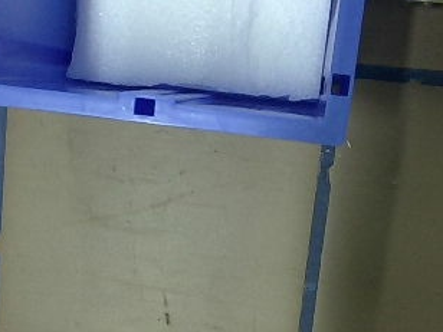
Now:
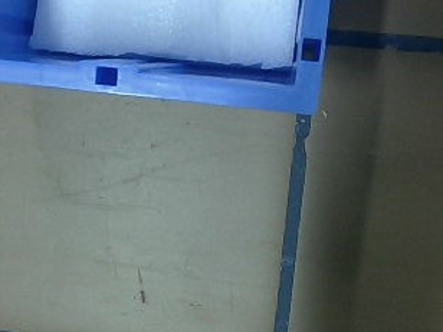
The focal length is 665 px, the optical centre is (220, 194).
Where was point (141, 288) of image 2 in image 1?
[166, 310]
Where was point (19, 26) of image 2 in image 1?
[58, 57]
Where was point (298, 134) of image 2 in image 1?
[322, 164]
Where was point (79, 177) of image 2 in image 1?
[110, 201]
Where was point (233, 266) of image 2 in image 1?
[257, 291]
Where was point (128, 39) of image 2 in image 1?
[162, 71]
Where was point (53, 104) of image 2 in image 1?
[87, 130]
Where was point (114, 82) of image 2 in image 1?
[151, 113]
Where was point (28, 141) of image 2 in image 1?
[61, 166]
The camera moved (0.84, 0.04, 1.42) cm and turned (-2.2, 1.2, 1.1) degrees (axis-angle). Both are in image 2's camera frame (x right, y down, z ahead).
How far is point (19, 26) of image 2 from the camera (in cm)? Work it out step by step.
Match in image 1: (58, 57)
Lens distortion: small
With the camera's turn undone = (58, 57) rotated by (2.2, -1.2, -1.1) degrees = (39, 33)
Disparity in x = 39 - 19 = 20 px
Pixels from centre = 39 - 220 = -181 px
Depth = (focal length * move right - pixels from centre * move ahead) / disparity = (665 * 0.84 - (-181) * 1.42) / 20 = (558.6 - (-257.02)) / 20 = 815.62 / 20 = 40.8 cm
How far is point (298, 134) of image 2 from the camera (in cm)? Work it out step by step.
Match in image 1: (322, 164)
Lens distortion: small
With the camera's turn undone = (322, 164) rotated by (2.2, -1.2, -1.1) degrees = (307, 137)
Disparity in x = 307 - 298 = 9 px, too small to triangulate
Estimated depth: about 44.7 cm
